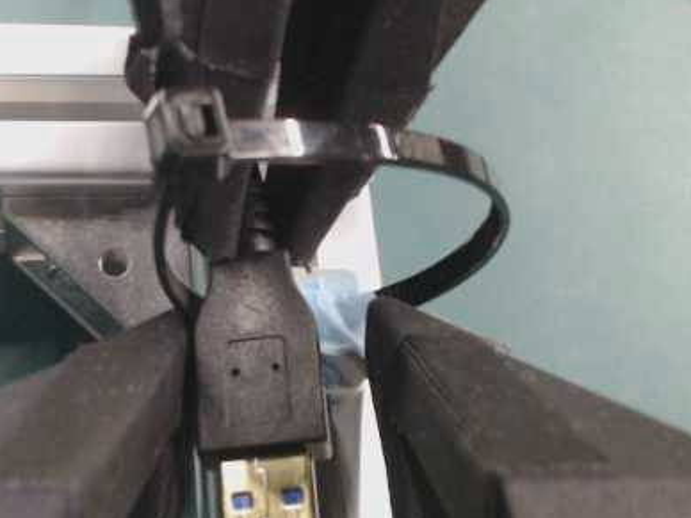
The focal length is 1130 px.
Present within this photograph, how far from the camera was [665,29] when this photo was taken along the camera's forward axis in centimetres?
25.6

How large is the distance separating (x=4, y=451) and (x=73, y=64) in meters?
0.107

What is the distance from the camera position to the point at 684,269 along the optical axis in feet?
0.757

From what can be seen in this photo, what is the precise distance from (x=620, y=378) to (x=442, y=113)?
0.063 meters

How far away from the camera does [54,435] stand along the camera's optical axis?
0.090m

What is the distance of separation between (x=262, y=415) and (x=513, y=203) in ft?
0.323

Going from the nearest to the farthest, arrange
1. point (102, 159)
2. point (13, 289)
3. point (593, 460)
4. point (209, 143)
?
1. point (593, 460)
2. point (209, 143)
3. point (102, 159)
4. point (13, 289)

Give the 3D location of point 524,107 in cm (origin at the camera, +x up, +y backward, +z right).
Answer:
(3.1, -23.9, 3.7)

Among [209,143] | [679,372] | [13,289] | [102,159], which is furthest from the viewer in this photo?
[679,372]

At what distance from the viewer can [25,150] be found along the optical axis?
17.3cm

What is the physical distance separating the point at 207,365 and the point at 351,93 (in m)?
0.045

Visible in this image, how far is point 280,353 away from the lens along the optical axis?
151 mm

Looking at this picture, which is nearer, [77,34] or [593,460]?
[593,460]

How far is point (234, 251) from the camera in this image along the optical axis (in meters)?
0.156

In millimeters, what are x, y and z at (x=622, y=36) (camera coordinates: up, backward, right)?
(48, -252, 60)

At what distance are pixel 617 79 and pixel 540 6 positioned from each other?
23 millimetres

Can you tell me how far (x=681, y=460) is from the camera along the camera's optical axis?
8.4cm

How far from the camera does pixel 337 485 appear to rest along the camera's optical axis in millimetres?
168

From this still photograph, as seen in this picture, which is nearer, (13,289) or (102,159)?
(102,159)

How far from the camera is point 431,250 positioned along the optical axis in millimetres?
220

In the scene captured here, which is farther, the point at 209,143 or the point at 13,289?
the point at 13,289

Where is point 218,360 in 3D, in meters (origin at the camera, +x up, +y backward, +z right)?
(-0.013, -0.149, -0.017)
